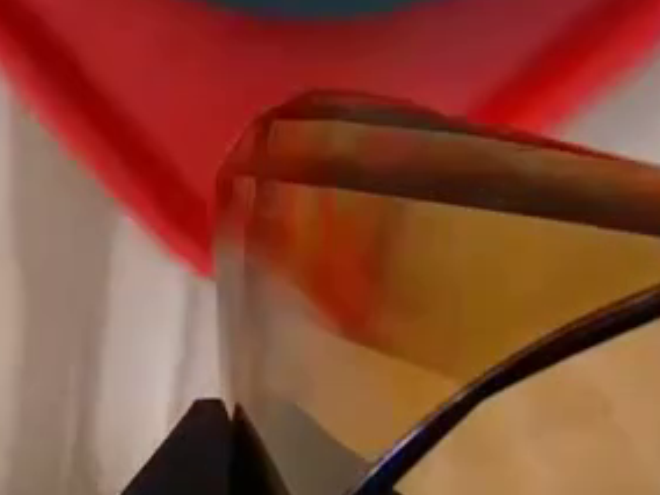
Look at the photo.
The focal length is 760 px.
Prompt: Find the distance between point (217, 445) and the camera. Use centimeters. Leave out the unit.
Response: 8.6

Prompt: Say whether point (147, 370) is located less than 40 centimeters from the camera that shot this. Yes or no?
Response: Yes

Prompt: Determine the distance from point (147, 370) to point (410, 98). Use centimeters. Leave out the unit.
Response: 15.7

